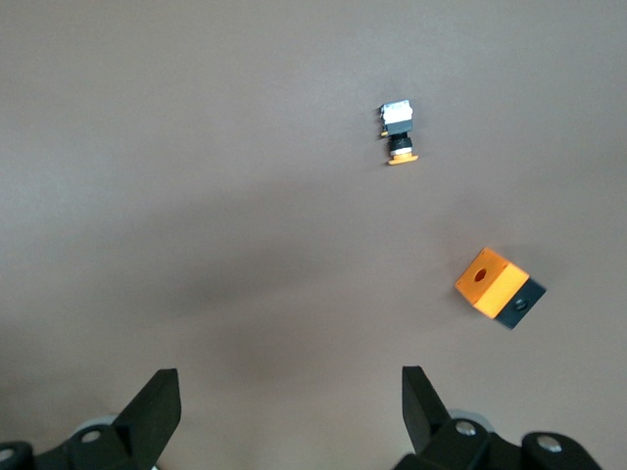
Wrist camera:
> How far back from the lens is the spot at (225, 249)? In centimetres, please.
54.8 cm
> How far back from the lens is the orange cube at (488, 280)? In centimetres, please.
49.5 cm
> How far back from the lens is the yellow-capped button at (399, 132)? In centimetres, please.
48.2 cm
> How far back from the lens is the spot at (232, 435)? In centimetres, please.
63.0 cm
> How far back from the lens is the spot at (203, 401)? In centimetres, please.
61.3 cm
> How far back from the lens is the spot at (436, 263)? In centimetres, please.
55.4 cm
